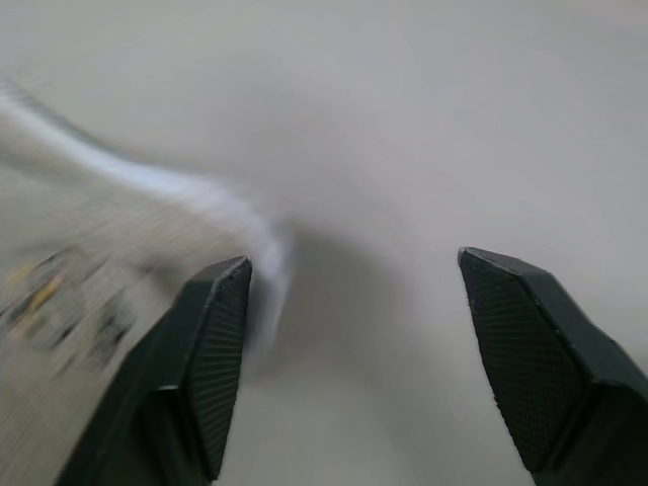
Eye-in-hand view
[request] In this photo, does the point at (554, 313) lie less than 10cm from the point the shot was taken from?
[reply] Yes.
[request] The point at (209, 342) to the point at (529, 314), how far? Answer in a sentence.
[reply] The distance is about 5.6cm.
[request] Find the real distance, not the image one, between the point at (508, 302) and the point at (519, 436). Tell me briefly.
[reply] Approximately 2.5cm.
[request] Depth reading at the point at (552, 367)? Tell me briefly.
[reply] Maybe 6.5cm.
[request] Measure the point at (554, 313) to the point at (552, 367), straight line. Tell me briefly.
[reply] Close to 0.9cm.
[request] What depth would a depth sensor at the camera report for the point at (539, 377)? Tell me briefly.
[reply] Depth: 6.8cm.
